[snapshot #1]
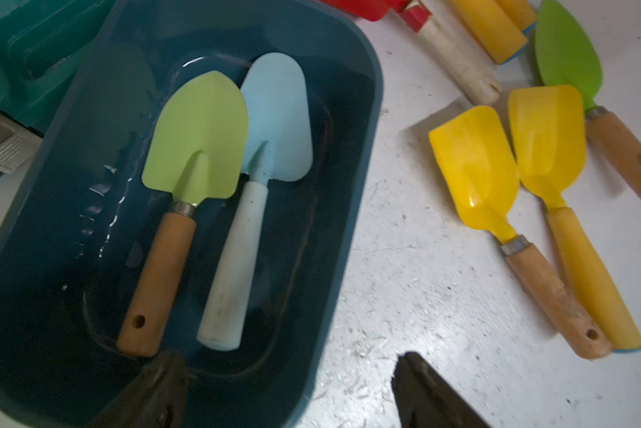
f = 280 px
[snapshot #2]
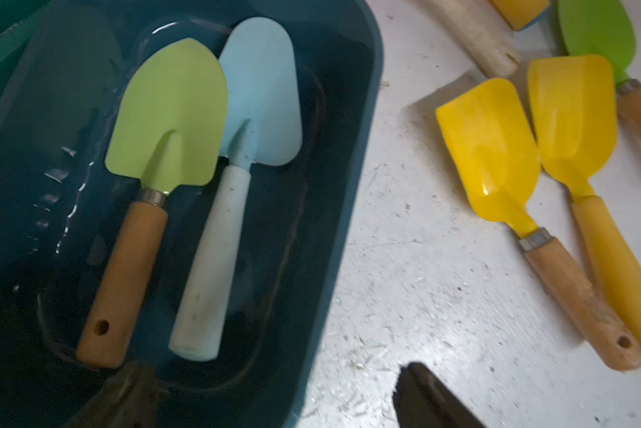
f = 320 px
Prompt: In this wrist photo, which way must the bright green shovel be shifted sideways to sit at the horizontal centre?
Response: right

